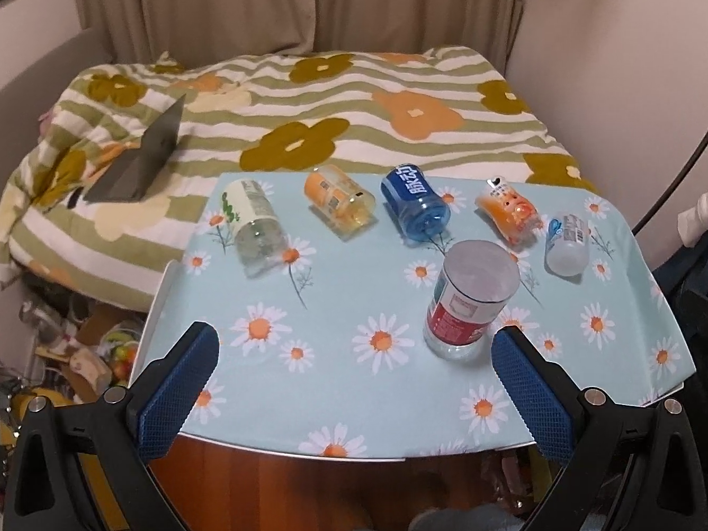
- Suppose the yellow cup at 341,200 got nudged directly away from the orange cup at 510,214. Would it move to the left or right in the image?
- Left.
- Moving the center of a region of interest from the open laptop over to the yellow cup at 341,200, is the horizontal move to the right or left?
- Right.
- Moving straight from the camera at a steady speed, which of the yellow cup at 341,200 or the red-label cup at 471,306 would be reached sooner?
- The red-label cup.
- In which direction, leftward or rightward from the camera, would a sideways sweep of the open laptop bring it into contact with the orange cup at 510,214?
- Rightward.
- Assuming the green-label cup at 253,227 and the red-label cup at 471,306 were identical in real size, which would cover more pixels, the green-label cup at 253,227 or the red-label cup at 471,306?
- The red-label cup.
